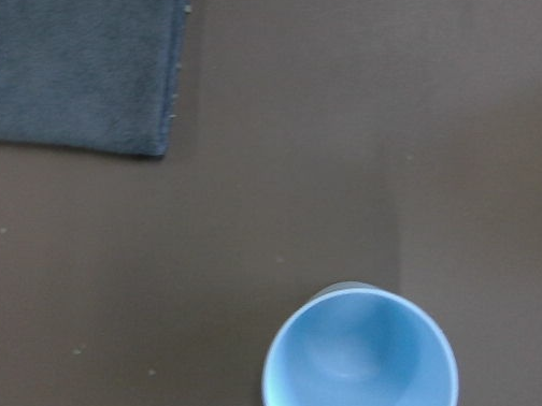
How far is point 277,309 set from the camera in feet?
0.929

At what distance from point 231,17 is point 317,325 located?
0.183 m

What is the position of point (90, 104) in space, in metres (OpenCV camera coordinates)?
(-0.102, -0.056, 0.288)

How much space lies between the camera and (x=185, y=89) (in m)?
0.291

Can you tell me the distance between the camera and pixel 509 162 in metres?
0.269

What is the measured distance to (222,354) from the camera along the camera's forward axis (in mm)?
287

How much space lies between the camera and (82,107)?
0.947 ft

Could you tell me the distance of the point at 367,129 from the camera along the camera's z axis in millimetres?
278

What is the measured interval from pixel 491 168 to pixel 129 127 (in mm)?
203

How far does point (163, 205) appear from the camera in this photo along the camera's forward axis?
0.291 m

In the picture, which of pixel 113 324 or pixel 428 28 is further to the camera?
pixel 113 324

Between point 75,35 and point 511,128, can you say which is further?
point 75,35

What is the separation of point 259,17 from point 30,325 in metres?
0.225

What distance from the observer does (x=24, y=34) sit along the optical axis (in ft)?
0.963

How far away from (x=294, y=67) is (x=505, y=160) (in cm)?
12.9

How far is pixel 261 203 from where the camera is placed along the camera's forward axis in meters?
0.285

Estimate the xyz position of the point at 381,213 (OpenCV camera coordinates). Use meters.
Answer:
(0.062, 0.006, 0.277)

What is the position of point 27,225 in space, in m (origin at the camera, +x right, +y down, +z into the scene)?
(-0.144, 0.013, 0.301)

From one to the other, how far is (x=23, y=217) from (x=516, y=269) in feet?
0.935
